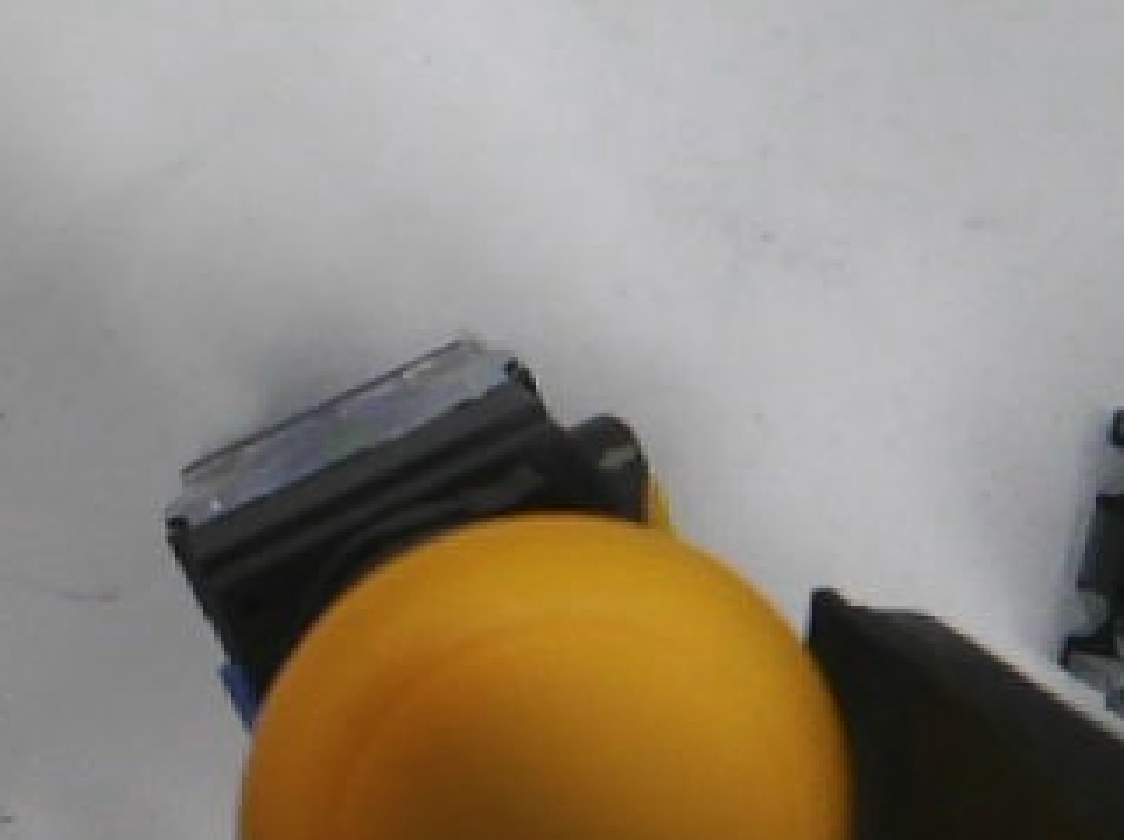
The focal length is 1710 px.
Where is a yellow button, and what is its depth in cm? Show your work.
Location: (547, 778)
Opposite edges: (243, 819), (845, 819)
Span in the image = 845 − 243 = 602 px
True span ≈ 3.7 cm
Distance = focal length × true span ÷ span in the image = 1710 × 3.7 ÷ 602 = 10.5 cm
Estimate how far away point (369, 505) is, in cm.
13.9
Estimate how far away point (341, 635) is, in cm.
10.5
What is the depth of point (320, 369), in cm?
17.7
